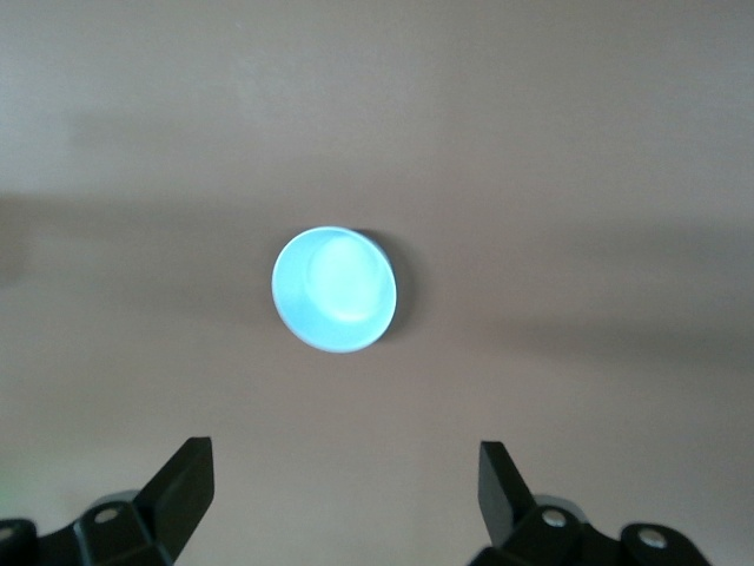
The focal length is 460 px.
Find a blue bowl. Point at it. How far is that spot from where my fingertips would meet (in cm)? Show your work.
Where the fingertips would meet: pixel (349, 451), depth ≈ 16.4 cm
Blue bowl: pixel (333, 280), depth ≈ 45.7 cm
Forward = object depth - fingertip depth = 45.7 - 16.4 = 29.3 cm
Right of the fingertips ≈ -3.5 cm
Down from the fingertips ≈ -6.5 cm
Distance = √(forward² + right² + down²) = √(29.3² + (-3.5)² + (-6.5)²) = 30.2 cm
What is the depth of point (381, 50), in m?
0.40
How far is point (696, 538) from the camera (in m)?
0.45
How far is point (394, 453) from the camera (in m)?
0.51
